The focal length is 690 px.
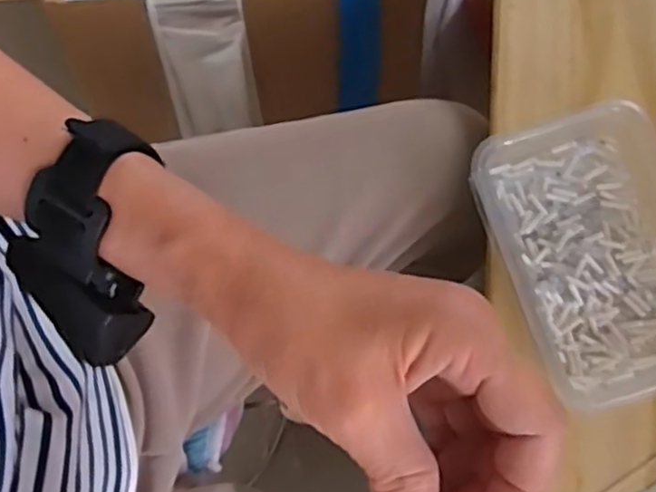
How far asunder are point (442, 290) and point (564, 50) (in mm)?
341

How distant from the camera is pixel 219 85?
2.446 feet

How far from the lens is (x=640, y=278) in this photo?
438 millimetres

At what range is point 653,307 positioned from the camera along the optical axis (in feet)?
1.424

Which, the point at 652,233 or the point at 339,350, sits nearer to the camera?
the point at 339,350

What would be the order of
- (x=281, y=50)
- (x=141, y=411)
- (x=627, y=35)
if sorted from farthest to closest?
(x=281, y=50), (x=627, y=35), (x=141, y=411)

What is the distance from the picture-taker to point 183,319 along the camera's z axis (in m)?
0.439

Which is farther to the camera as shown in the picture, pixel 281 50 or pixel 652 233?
pixel 281 50

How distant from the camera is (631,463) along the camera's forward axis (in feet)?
1.434

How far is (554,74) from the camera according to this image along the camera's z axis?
49.8 centimetres

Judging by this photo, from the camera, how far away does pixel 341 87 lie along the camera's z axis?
675 millimetres

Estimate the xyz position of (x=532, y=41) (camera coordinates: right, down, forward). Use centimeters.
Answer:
(14.9, -14.9, 50.1)

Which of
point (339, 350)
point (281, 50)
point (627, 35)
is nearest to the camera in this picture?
point (339, 350)

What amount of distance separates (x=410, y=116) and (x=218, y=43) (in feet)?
0.942

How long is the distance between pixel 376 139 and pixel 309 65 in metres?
0.188

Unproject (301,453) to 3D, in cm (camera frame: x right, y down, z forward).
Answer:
(-3.8, 29.1, 95.8)

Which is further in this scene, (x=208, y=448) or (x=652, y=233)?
(x=208, y=448)

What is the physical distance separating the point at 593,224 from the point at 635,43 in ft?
0.491

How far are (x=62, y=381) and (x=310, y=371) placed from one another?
17.8cm

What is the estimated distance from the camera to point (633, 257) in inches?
17.40

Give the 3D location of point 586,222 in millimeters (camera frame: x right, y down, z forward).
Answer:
(171, -15, 453)

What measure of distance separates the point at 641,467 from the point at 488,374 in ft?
0.922

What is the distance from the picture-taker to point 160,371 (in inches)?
17.08
